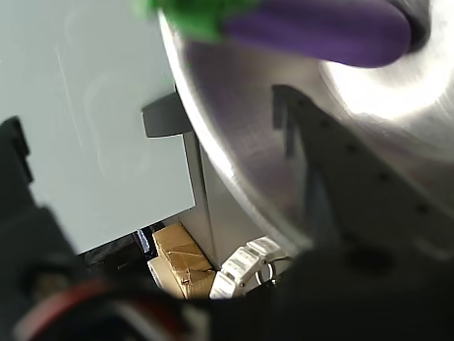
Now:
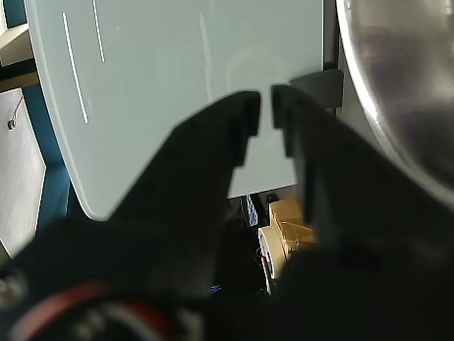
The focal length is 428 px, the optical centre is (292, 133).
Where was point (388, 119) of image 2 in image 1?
[239, 163]
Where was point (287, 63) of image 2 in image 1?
[136, 89]
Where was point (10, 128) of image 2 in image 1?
out of view
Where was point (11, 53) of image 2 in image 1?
out of view
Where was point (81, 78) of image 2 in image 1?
out of view
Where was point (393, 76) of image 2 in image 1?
[240, 105]
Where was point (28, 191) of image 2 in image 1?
out of view
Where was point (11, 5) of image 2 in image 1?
out of view
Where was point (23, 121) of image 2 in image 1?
out of view
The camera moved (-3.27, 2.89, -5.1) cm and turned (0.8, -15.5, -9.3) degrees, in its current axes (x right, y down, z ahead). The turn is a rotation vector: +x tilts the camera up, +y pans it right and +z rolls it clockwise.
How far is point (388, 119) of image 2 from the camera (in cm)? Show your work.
In image 1: (239, 163)
Lens distortion: small
Without the rotation = (239, 163) rotated by (-0.8, 15.5, 9.3) degrees = (350, 170)
Parallax in y = 170 - 119 = 51 px
Pixels from centre = 170 - 133 = 37 px
Depth = (focal length × move down - pixels from centre × move ahead) / parallax = (428 × 2.89 - 37 × (-5.1)) / 51 = (1236.92 - (-188.7)) / 51 = 1425.62 / 51 = 28.0 cm
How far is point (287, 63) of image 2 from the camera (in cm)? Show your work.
In image 1: (136, 89)
Lens distortion: too large to triangulate
Depth by eye ≈ 54.3 cm
